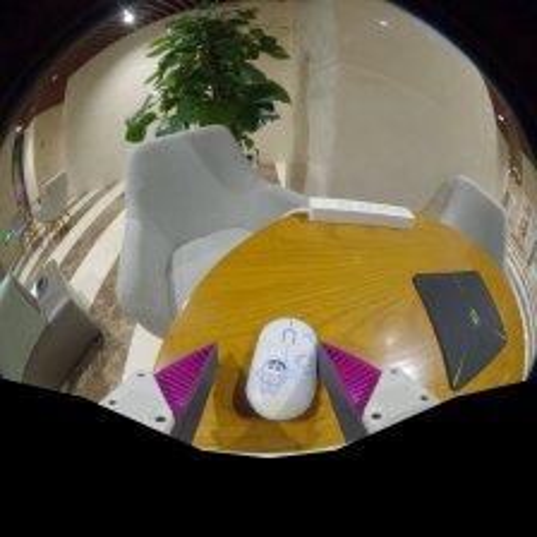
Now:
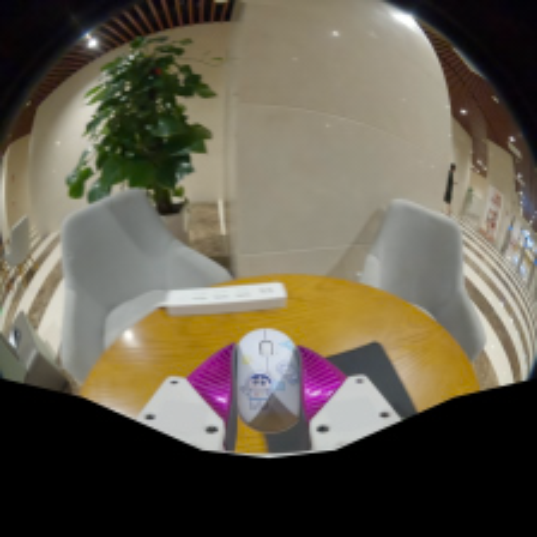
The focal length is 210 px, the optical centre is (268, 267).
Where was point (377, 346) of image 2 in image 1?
[476, 274]
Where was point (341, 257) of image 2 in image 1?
hidden
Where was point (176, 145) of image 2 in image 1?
[259, 93]
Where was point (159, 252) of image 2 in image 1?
[242, 189]
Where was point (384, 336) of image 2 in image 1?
[478, 270]
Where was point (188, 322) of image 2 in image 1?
[332, 228]
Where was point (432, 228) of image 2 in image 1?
[487, 209]
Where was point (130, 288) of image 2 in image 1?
[205, 224]
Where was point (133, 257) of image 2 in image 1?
[212, 192]
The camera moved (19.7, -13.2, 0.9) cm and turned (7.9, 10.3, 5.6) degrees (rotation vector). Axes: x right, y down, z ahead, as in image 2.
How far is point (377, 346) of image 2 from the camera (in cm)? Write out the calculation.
In image 1: (476, 274)
Lens distortion: too large to triangulate
Estimated depth: about 33.5 cm
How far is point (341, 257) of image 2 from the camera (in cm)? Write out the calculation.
In image 1: hidden, so can't triangulate
Estimated depth: about 107.4 cm
